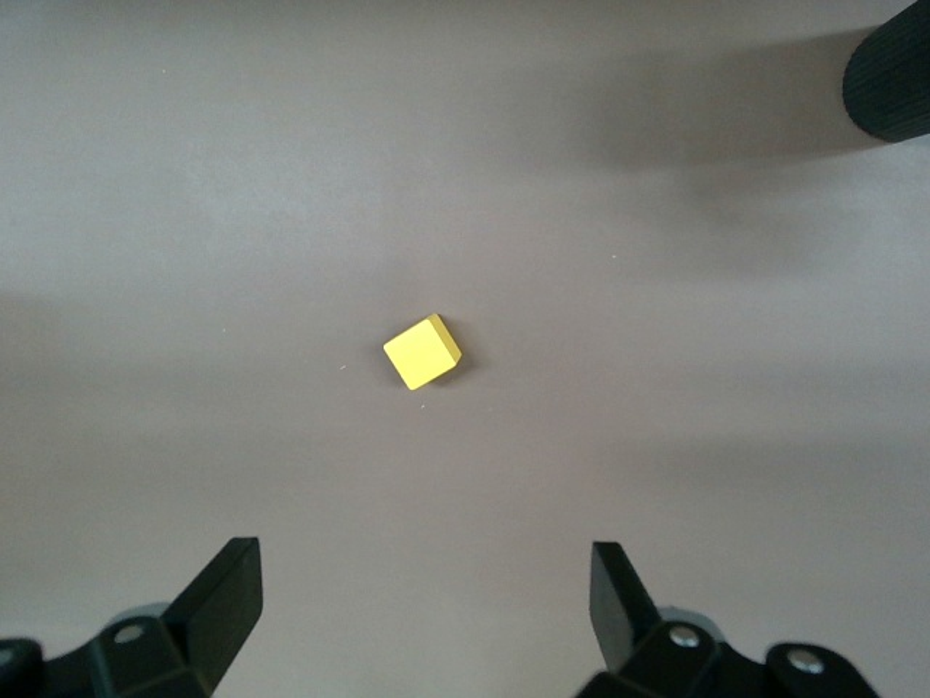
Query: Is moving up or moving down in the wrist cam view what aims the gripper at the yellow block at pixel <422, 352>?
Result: Needs to go up.
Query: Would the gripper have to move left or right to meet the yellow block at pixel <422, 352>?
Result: Should be left.
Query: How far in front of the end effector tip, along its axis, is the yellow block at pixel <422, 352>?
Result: Roughly 13.4 inches ahead of the tips.
